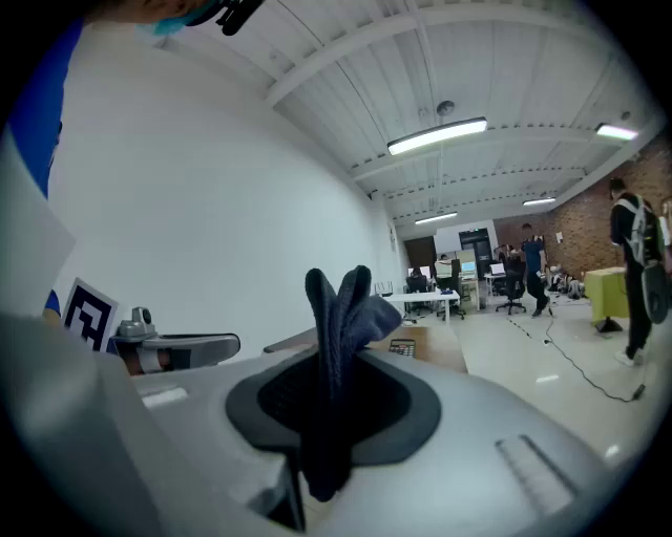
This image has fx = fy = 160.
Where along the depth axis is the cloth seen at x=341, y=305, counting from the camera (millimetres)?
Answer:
101mm.
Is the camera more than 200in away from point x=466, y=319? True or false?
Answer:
False.
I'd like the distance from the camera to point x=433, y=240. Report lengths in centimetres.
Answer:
440.2cm.
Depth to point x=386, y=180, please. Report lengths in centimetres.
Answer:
284.4cm.
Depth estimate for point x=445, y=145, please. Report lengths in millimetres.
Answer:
1590mm.
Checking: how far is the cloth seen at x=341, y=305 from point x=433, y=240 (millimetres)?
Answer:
5260mm.
